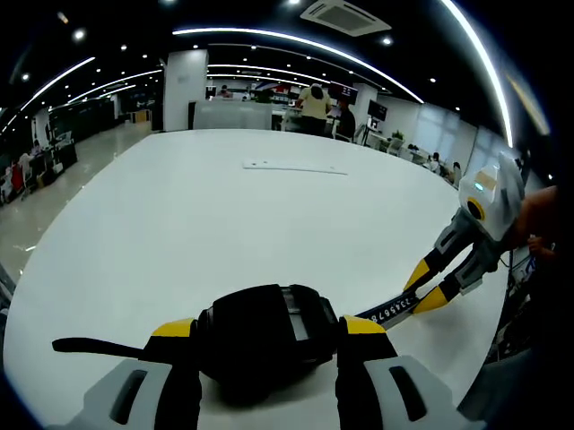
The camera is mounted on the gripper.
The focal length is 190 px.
nearest pick (the black tape measure @ <260, 354>, the surface at <253, 179>) - the black tape measure @ <260, 354>
the surface at <126, 176> vs the surface at <171, 238> nearer - the surface at <171, 238>
camera range to the surface at <356, 295> - 19 centimeters
nearer item, the surface at <440, 245> vs the surface at <230, 74> - the surface at <440, 245>
depth at the surface at <271, 71> - 481 centimeters
